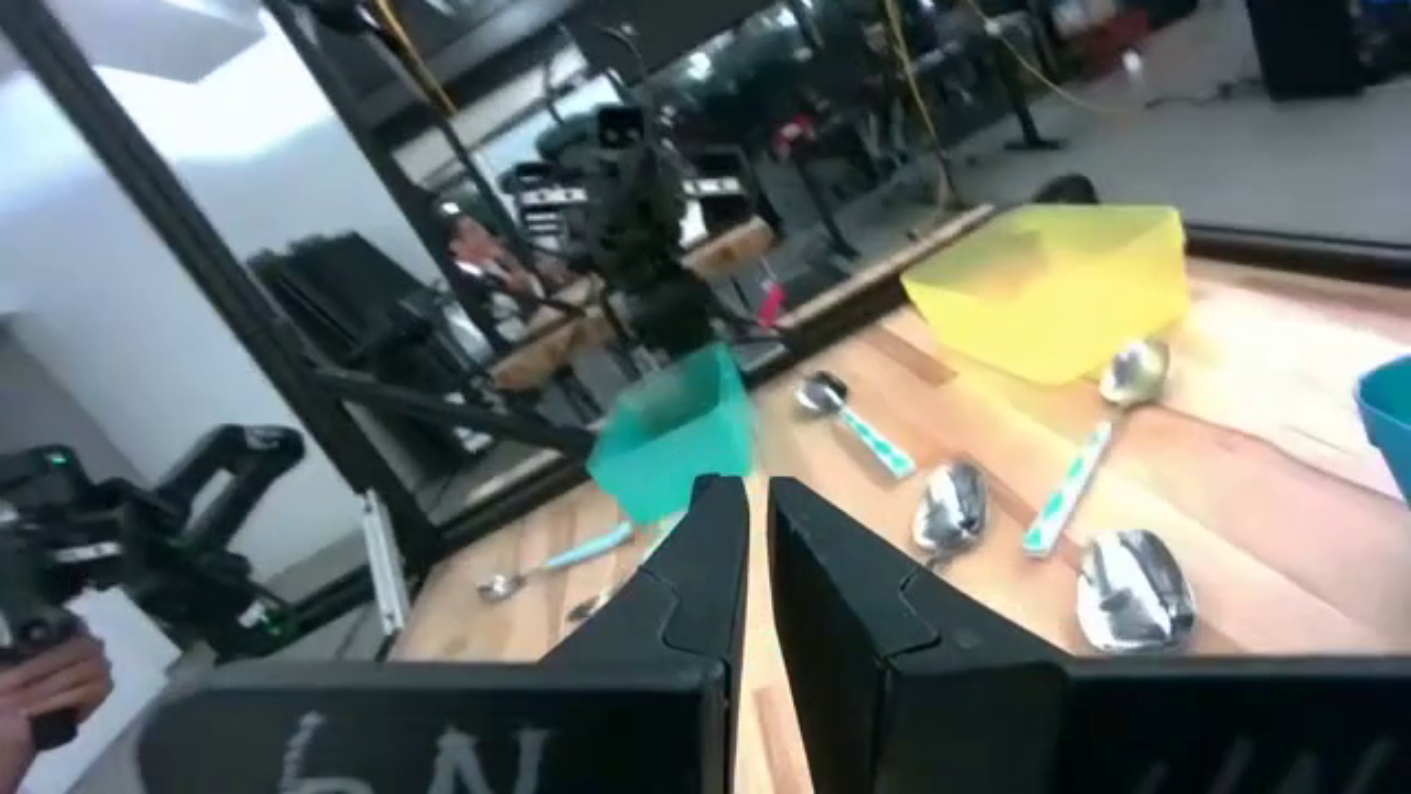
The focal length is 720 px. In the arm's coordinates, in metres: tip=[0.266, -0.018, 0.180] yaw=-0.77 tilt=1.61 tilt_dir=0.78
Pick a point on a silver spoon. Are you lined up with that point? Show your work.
Silver spoon: at (1134, 378)
Spot straight below the gripper: below the picture
Offset right in the picture ≈ 0.174 m
Offset up in the picture ≈ 0.292 m
Picture right, in the arm's axes = (cos(yaw), sin(yaw)) = (cos(-0.77), sin(-0.77)) = (0.718, -0.696)
Picture up, in the arm's axes = (-sin(yaw), cos(yaw)) = (0.696, 0.718)
Move = offset right × picture right + offset up × picture up = 0.174 × (0.718, -0.696) + 0.292 × (0.696, 0.718) = (0.328, 0.089) m
Goal = tip + move = (0.266, -0.018) + (0.328, 0.089) = (0.594, 0.071) m
Length of the move = √(0.328² + 0.089²) = 0.340 m
Lined up (within 0.02 m)? 0.340 ≥ 0.02, so no
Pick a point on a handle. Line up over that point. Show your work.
Handle: at (1041, 539)
Spot straight below the gripper: below the picture
Offset right in the picture ≈ 0.076 m
Offset up in the picture ≈ 0.210 m
Picture right, in the arm's axes = (cos(yaw), sin(yaw)) = (cos(-0.77), sin(-0.77)) = (0.718, -0.696)
Picture up, in the arm's axes = (-sin(yaw), cos(yaw)) = (0.696, 0.718)
Move = offset right × picture right + offset up × picture up = 0.076 × (0.718, -0.696) + 0.210 × (0.696, 0.718) = (0.201, 0.098) m
Goal = tip + move = (0.266, -0.018) + (0.201, 0.098) = (0.467, 0.080) m
Length of the move = √(0.201² + 0.098²) = 0.224 m
Lined up to begin with (within 0.02 m)? 0.224 ≥ 0.02, so no
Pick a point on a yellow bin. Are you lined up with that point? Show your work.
Yellow bin: at (1061, 285)
Spot straight below the gripper: below the picture
Offset right in the picture ≈ 0.170 m
Offset up in the picture ≈ 0.335 m
Picture right, in the arm's axes = (cos(yaw), sin(yaw)) = (cos(-0.77), sin(-0.77)) = (0.718, -0.696)
Picture up, in the arm's axes = (-sin(yaw), cos(yaw)) = (0.696, 0.718)
Move = offset right × picture right + offset up × picture up = 0.170 × (0.718, -0.696) + 0.335 × (0.696, 0.718) = (0.355, 0.122) m
Goal = tip + move = (0.266, -0.018) + (0.355, 0.122) = (0.621, 0.104) m
Length of the move = √(0.355² + 0.122²) = 0.375 m
Lined up (within 0.02 m)? 0.375 ≥ 0.02, so no
